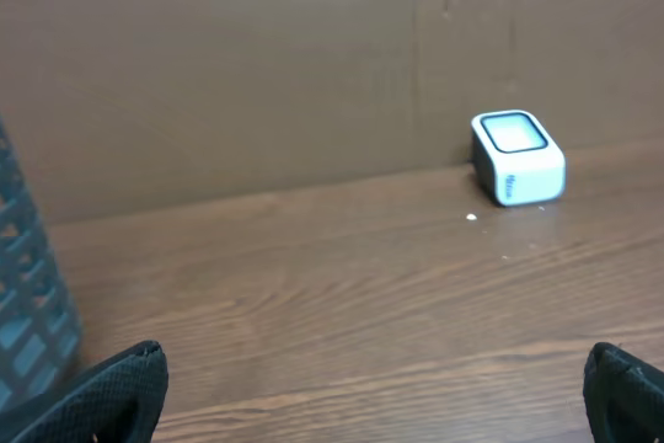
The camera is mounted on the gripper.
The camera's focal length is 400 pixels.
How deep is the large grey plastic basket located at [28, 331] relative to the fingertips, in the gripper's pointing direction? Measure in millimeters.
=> The forward distance from the fingertips along the approach axis to the large grey plastic basket located at [28, 331] is 124 mm.
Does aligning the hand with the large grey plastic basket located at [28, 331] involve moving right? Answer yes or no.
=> no
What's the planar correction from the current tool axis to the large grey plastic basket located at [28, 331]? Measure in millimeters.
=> Aligning the claw with the large grey plastic basket located at [28, 331] in the gripper's own frame takes 217 mm left and 101 mm down.
